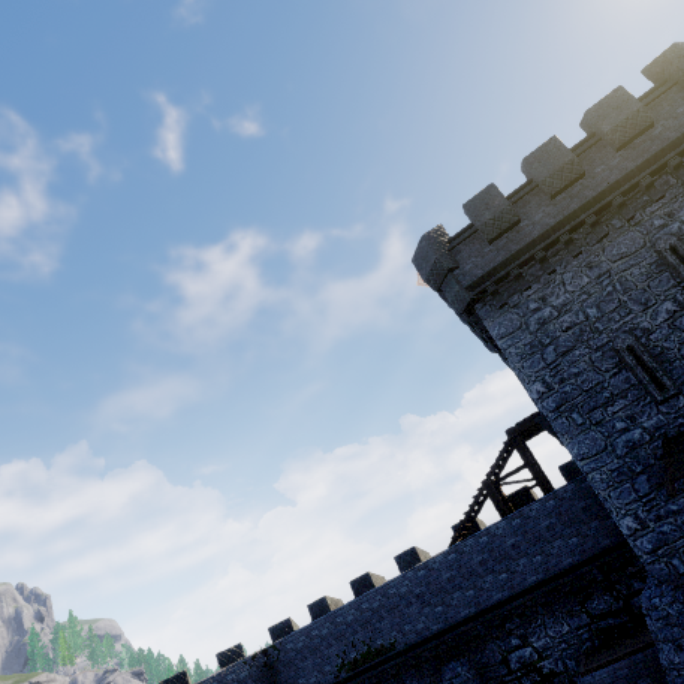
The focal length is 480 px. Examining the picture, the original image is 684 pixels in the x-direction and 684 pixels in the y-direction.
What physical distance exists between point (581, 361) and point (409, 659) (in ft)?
45.0

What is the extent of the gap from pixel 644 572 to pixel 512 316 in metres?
10.2

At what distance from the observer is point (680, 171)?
49.8ft

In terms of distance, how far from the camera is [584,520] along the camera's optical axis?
16.5m

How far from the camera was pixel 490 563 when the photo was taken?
58.1ft

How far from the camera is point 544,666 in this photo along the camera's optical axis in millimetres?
16243

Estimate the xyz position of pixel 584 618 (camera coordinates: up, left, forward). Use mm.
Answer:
(-10105, -8871, 16023)

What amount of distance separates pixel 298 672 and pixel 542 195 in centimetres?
2223

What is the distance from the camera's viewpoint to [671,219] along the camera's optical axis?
49.3 feet

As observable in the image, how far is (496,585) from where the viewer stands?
57.1 ft

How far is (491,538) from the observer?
18.0 m

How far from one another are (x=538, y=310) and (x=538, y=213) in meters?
3.51

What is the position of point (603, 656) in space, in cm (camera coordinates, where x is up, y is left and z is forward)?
(-1042, -870, 1440)

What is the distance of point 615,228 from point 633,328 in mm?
3615

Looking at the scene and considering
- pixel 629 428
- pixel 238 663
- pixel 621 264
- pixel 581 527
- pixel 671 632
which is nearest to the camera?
pixel 671 632

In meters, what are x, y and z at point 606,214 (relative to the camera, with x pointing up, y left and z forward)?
(4.36, -9.20, 16.12)

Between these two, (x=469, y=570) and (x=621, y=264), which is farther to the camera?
(x=469, y=570)

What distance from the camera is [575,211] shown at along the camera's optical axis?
1621cm

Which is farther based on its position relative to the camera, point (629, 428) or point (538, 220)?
point (538, 220)

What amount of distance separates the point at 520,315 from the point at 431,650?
13.7 metres

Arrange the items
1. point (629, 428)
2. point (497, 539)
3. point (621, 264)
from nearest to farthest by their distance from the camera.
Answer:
point (629, 428), point (621, 264), point (497, 539)

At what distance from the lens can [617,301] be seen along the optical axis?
1517 centimetres

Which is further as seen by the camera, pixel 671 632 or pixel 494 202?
pixel 494 202
